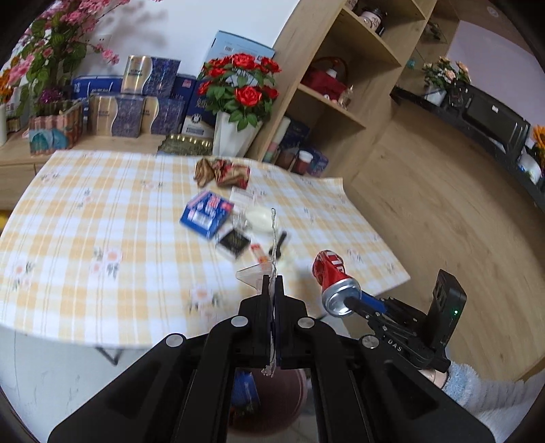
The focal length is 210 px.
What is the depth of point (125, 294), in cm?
25.2
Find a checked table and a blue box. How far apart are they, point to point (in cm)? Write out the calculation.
Checked table: at (102, 222), depth ~ 31.5 cm
Blue box: at (206, 213), depth ~ 40.8 cm
Gap in the image plane ~ 20.3 cm
Depth gap = 40.8 - 31.5 = 9.3 cm
Distance = sqrt(gap in the image plane**2 + depth gap**2) = sqrt(20.3**2 + 9.3**2) = 22.3 cm
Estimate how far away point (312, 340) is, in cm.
6.7
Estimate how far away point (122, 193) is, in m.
0.392
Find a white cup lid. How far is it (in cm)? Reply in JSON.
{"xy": [261, 216], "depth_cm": 51.9}
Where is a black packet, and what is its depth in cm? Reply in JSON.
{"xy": [235, 240], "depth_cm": 41.4}
